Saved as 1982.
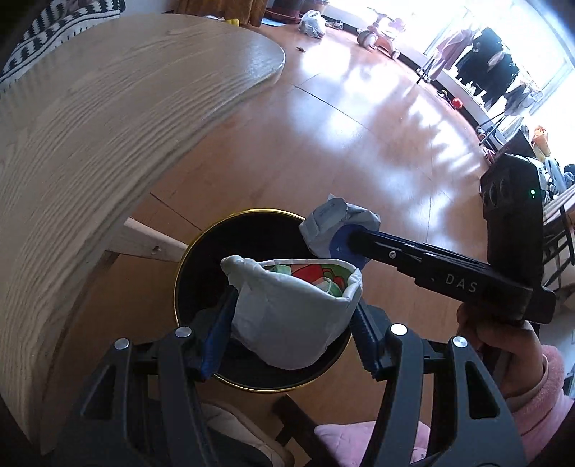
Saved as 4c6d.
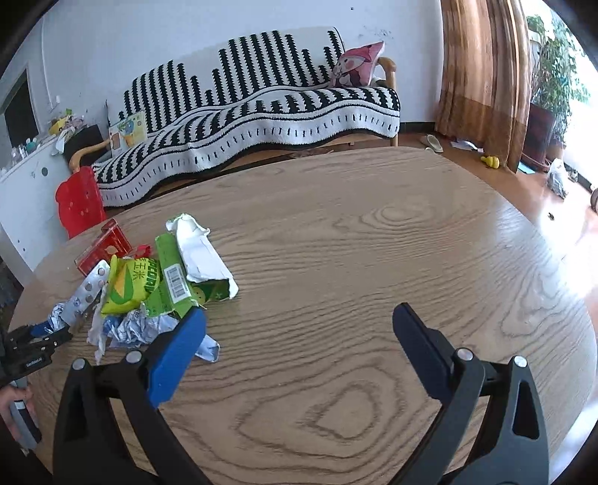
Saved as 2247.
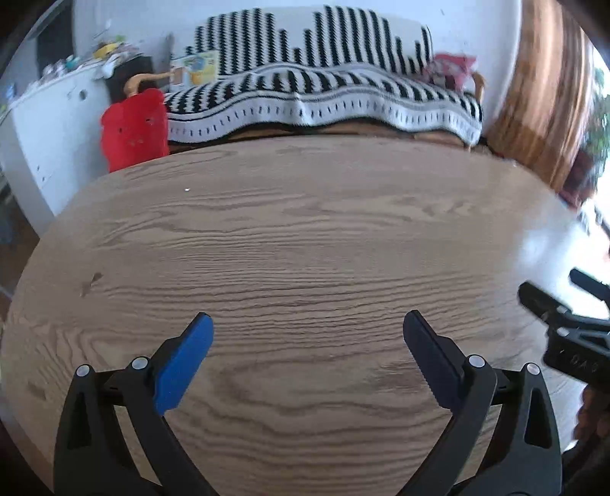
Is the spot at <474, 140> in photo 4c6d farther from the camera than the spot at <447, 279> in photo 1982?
Yep
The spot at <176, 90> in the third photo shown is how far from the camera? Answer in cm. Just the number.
93.7
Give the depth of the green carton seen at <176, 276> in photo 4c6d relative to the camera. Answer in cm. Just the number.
17.9
